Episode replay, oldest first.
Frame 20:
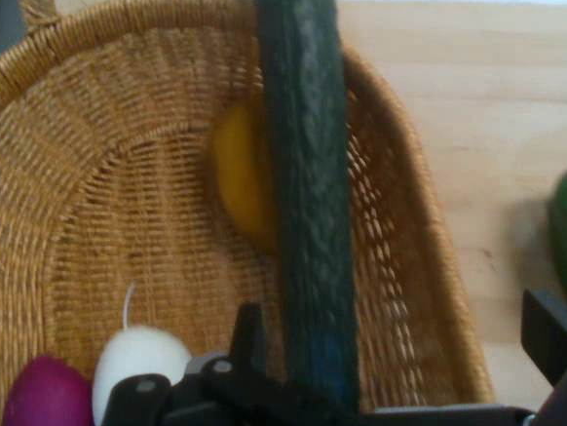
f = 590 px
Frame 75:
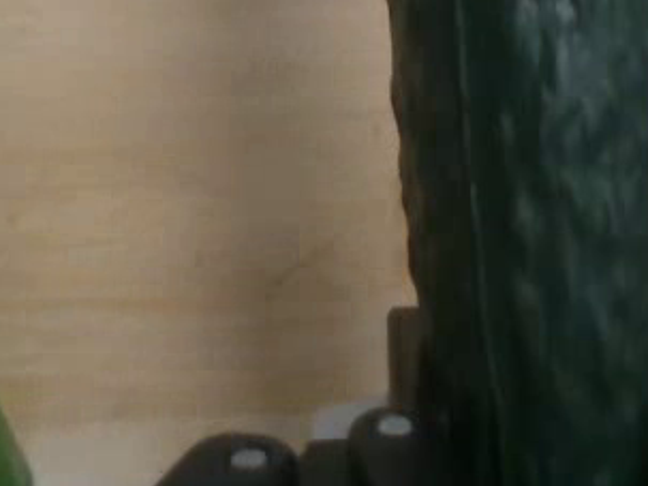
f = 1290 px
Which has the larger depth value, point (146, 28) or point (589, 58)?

That's point (146, 28).

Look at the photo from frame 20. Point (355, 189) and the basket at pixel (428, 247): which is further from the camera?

Point (355, 189) is farther.

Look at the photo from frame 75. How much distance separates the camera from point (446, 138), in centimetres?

Maybe 14.5cm.

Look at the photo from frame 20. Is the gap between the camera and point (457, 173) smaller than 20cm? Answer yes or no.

no

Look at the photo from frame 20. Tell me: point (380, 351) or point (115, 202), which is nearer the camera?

Point (380, 351), I think.

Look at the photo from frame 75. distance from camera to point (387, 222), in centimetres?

Its depth is about 26.9cm.

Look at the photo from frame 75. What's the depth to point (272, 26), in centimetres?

Looks like 27.6cm.

